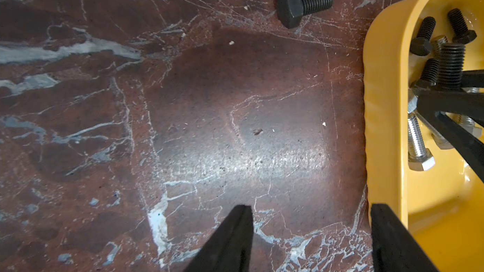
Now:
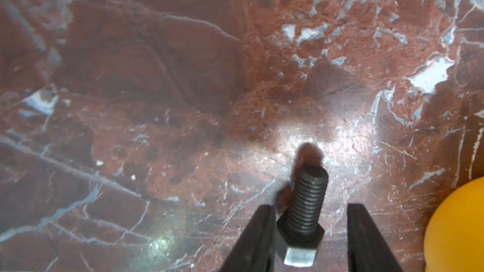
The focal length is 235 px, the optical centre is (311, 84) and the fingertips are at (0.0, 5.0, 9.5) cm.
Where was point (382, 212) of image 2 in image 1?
[336, 24]
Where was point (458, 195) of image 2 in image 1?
[386, 12]
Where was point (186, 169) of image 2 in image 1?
out of view
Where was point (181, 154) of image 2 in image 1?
out of view
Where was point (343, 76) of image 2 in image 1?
out of view
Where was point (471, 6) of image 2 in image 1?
out of view
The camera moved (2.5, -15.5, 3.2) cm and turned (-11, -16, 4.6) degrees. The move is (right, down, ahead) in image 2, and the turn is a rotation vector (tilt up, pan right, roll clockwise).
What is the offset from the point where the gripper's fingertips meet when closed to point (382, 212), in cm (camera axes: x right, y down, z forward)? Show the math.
In image 1: (336, 24)
Lens distortion: small
With the camera's turn undone = (336, 24) rotated by (11, 16, -4.6) degrees = (403, -39)
Parallax in y = -39 - 212 = -251 px
Pixels from centre = -39 - 84 = -123 px
Depth = (focal length × move down - pixels from centre × move ahead) / parallax = (235 × (-15.5) - (-123) × 3.2) / (-251) = (-3642.5 - (-393.6)) / (-251) = -3248.9 / (-251) = 12.9 cm
Right of the camera ≈ 4.0 cm
Down from the camera ≈ 6.6 cm
Offset = (right, down, depth) - fingertips = (4.0, 6.6, 12.9) - (0.0, 5.0, 9.5) = (4.0, 1.6, 3.4) cm
Is that point where the fingertips would close? no
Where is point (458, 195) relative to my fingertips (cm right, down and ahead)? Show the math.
In image 1: (386, 12)
Lens distortion: small
With the camera's turn undone = (386, 12) rotated by (11, 16, -4.6) degrees = (470, -68)
Parallax in y = -68 - 195 = -263 px
Pixels from centre = -68 - 84 = -152 px
Depth = (focal length × move down - pixels from centre × move ahead) / parallax = (235 × (-15.5) - (-152) × 3.2) / (-263) = (-3642.5 - (-486.4)) / (-263) = -3156.1 / (-263) = 12.0 cm
Right of the camera ≈ 7.6 cm
Down from the camera ≈ 5.3 cm
Offset = (right, down, depth) - fingertips = (7.6, 5.3, 12.0) - (0.0, 5.0, 9.5) = (7.6, 0.3, 2.5) cm
Is that point where the fingertips would close? no
